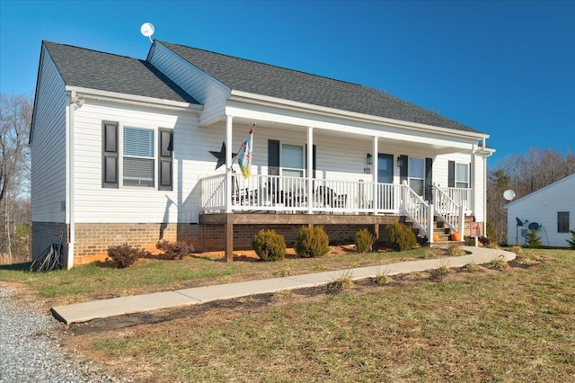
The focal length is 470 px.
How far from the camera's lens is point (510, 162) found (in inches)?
2239

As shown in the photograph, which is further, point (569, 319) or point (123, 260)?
point (123, 260)

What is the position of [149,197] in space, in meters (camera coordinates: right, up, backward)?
(-3.85, -0.16, -13.15)

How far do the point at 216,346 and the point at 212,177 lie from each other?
866cm

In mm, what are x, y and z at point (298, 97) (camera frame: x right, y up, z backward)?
(345, 2881, -14469)

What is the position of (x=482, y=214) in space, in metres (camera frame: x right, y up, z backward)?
(8.48, -0.99, -20.47)

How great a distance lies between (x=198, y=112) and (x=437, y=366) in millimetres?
11093

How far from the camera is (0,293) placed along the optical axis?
28.9 ft

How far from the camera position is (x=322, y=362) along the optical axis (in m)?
4.44

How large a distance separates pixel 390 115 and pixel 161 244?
351 inches

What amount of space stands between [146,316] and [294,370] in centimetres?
277

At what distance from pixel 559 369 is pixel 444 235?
1138cm

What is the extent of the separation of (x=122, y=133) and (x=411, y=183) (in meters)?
11.3

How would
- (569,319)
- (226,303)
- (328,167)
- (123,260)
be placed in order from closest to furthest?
(569,319) < (226,303) < (123,260) < (328,167)

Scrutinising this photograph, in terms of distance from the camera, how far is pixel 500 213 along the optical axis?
4625cm

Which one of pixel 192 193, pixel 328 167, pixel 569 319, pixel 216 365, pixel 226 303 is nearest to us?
pixel 216 365

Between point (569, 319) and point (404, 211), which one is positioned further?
point (404, 211)

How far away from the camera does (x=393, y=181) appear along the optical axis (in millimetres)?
18125

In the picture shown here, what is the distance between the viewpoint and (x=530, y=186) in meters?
51.7

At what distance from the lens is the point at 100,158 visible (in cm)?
1241

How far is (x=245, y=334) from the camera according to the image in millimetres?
5324

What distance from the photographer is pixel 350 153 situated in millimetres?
17078
